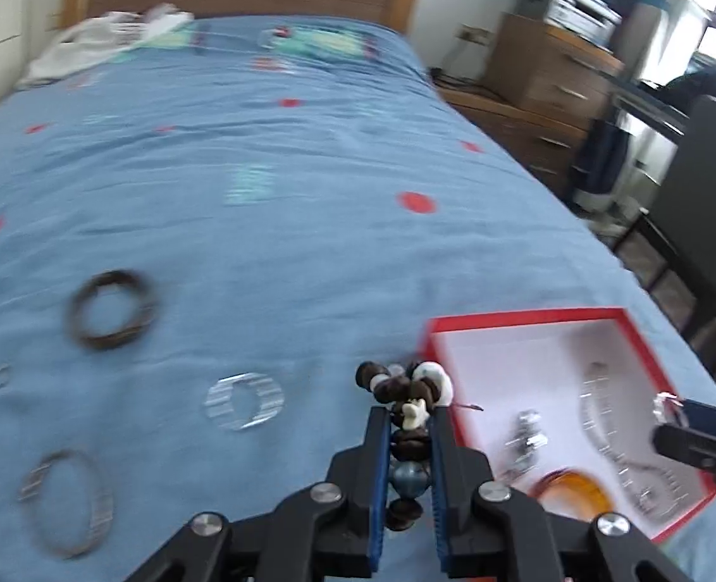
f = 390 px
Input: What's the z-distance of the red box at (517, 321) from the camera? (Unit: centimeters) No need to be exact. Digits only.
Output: 29
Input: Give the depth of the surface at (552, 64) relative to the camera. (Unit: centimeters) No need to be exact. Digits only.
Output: 130
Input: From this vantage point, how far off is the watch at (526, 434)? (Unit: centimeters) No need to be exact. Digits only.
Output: 25
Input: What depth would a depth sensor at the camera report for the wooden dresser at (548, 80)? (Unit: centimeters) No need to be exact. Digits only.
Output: 135
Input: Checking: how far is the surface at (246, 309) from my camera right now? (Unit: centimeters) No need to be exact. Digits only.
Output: 29
